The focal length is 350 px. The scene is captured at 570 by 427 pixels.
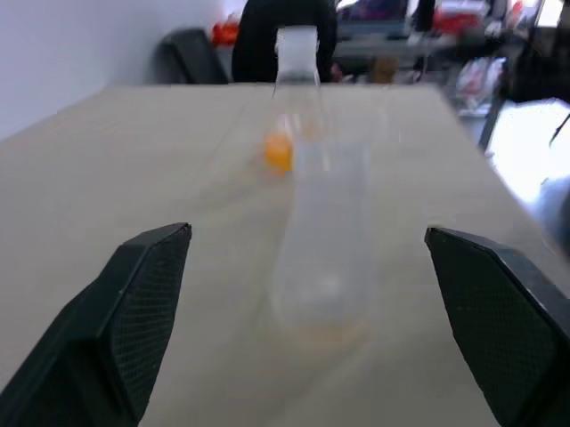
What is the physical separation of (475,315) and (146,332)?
70 millimetres

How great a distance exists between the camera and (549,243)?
351 mm

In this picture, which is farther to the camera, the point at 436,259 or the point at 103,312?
the point at 436,259

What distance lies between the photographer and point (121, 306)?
2.38 inches

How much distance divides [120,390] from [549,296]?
7.9cm

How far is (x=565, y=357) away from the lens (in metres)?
0.056

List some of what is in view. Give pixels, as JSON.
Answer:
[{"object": "bottle", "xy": [326, 232]}, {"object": "dark chair", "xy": [258, 44]}, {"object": "flask", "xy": [294, 99]}]

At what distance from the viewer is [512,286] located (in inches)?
2.60

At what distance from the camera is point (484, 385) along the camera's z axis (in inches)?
2.90

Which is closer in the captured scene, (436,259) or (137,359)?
(137,359)

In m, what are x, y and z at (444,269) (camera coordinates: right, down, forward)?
(0.043, 0.015, 0.093)

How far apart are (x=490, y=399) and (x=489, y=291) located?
0.075 ft

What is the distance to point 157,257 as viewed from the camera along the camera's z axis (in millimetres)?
76

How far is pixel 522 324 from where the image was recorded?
63 millimetres

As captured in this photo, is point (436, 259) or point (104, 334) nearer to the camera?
point (104, 334)

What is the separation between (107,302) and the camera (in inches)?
2.37

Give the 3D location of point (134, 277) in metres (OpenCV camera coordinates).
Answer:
(-0.028, 0.012, 0.065)

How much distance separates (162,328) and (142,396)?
1.4cm
